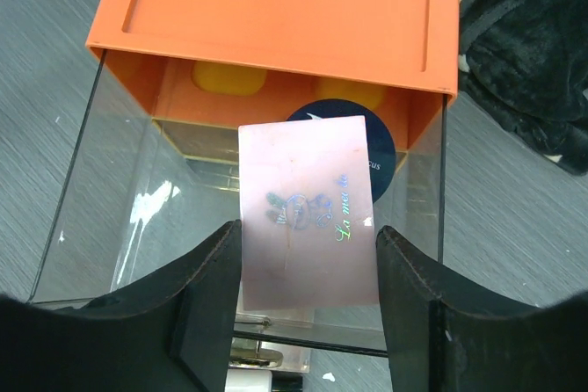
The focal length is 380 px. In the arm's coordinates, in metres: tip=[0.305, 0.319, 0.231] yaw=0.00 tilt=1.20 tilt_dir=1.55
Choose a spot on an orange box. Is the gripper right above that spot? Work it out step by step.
Orange box: pixel (344, 35)
Spot straight below the gripper: (308, 231)
Error right in the image ≈ 0.016 m
Error up in the image ≈ 0.087 m
Image right, in the arm's axes = (cos(yaw), sin(yaw)) = (cos(0.00), sin(0.00)) = (1.000, 0.000)
Image up, in the arm's axes = (-sin(yaw), cos(yaw)) = (0.000, 1.000)
Move = error right * image right + error up * image up = 0.016 * (1.000, 0.000) + 0.087 * (0.000, 1.000) = (0.016, 0.087) m
New position = tip + move = (0.305, 0.319) + (0.016, 0.087) = (0.321, 0.406) m
Length of the move = sqrt(0.016^2 + 0.087^2) = 0.088 m
Lined up (within 0.02 m)? 0.088 >= 0.02, so no
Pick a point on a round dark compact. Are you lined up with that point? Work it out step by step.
Round dark compact: pixel (330, 108)
Spot straight below the gripper: (308, 231)
Error right in the image ≈ 0.012 m
Error up in the image ≈ 0.074 m
Image right, in the arm's axes = (cos(yaw), sin(yaw)) = (cos(0.00), sin(0.00)) = (1.000, 0.000)
Image up, in the arm's axes = (-sin(yaw), cos(yaw)) = (0.000, 1.000)
Move = error right * image right + error up * image up = 0.012 * (1.000, 0.000) + 0.074 * (0.000, 1.000) = (0.012, 0.074) m
New position = tip + move = (0.305, 0.319) + (0.012, 0.074) = (0.317, 0.393) m
Length of the move = sqrt(0.012^2 + 0.074^2) = 0.075 m
Lined up (within 0.02 m)? 0.075 >= 0.02, so no
